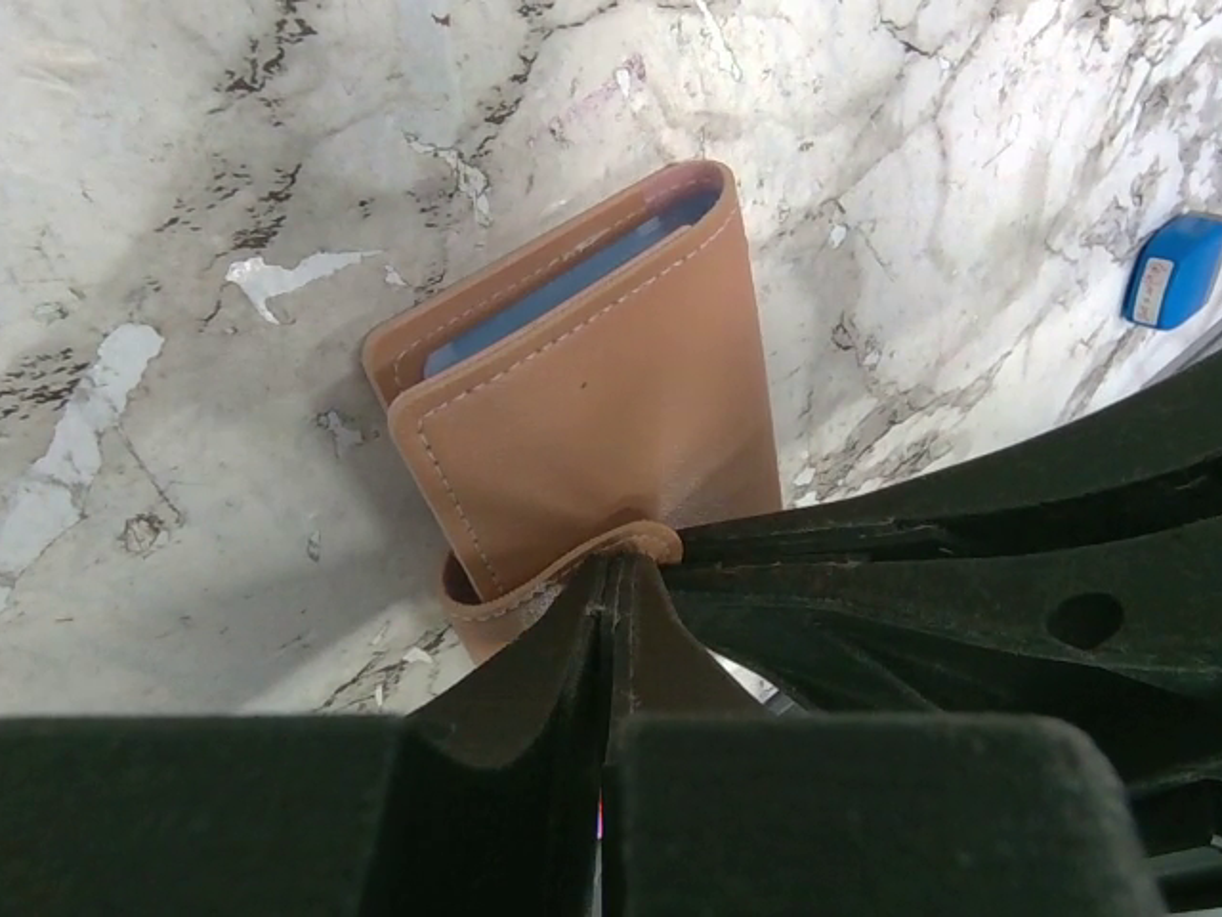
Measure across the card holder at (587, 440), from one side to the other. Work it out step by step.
True size ≈ 6.2 cm
Edges: (519, 251), (674, 558)
Apparent size = √((674 − 519)² + (558 − 251)²) = 344 px
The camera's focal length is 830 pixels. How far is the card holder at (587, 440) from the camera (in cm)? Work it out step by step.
Distance = focal length × true size ÷ apparent size = 830 × 6.2 ÷ 344 = 15.0 cm
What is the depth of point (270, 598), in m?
0.131
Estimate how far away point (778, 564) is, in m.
0.142
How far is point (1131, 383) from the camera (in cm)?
43.1
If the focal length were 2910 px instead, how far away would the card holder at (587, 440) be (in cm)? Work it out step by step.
Distance = focal length × true size ÷ apparent size = 2910 × 6.2 ÷ 344 = 52.4 cm
